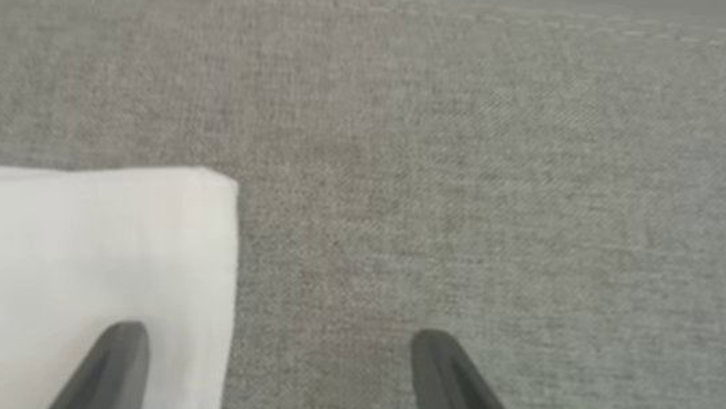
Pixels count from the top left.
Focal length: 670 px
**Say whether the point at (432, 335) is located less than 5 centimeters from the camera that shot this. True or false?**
False.

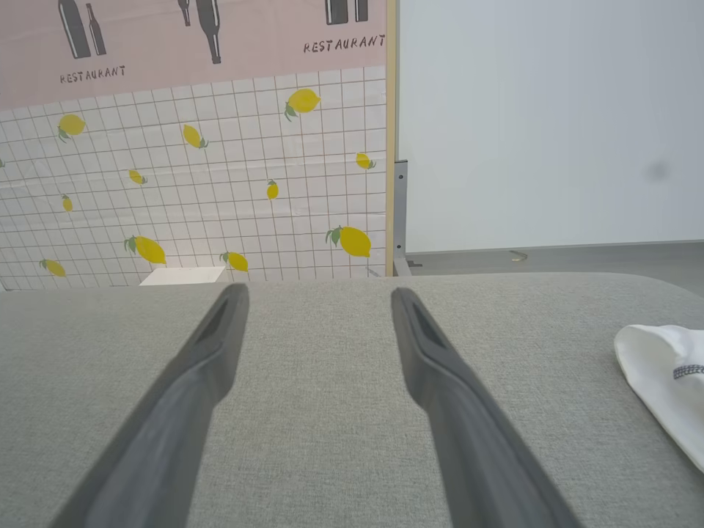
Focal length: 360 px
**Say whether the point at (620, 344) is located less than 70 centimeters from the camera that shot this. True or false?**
True.

